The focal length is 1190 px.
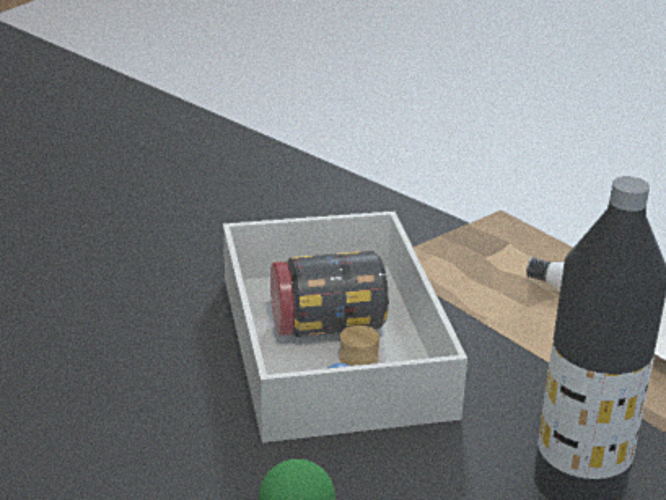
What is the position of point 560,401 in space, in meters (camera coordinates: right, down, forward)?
(0.198, 0.132, 1.026)

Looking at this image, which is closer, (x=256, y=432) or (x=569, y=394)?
(x=569, y=394)

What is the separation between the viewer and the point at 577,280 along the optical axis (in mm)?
967

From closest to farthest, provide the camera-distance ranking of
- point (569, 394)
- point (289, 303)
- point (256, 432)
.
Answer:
point (569, 394) → point (256, 432) → point (289, 303)

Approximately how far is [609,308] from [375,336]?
344 mm

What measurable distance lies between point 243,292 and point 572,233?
5.960ft

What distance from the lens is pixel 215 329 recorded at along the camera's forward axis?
4.299 ft

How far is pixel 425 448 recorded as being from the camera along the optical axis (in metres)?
1.14

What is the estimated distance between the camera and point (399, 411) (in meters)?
1.16

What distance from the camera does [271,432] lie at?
3.741ft

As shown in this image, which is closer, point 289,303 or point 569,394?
point 569,394

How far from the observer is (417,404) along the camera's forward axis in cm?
115.9

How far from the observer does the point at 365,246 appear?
1.41 m

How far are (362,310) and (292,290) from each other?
0.253 feet

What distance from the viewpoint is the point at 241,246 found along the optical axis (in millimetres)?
1372

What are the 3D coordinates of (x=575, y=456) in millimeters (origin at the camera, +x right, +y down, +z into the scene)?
(214, 183, 1039)

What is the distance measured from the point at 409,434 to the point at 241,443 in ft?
0.54
